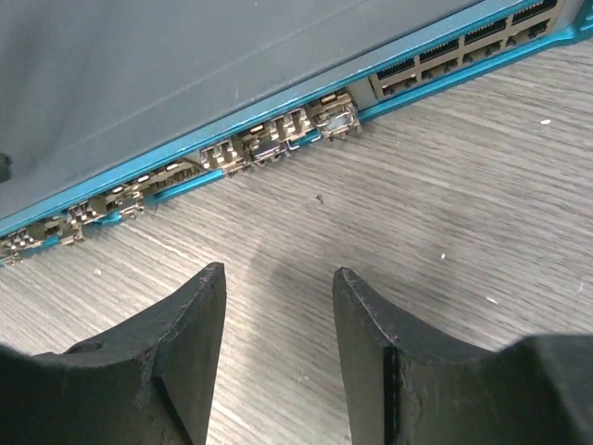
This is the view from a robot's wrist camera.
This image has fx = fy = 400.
Query: Please report the distance between the lens and the sockets at (287, 134).
Result: 14.2 centimeters
Query: The spot at (363, 140) — depth?
Result: 16.1 centimeters
Query: In this image, which is closer: the spot at (578, 193) or the spot at (343, 179)?
Result: the spot at (578, 193)
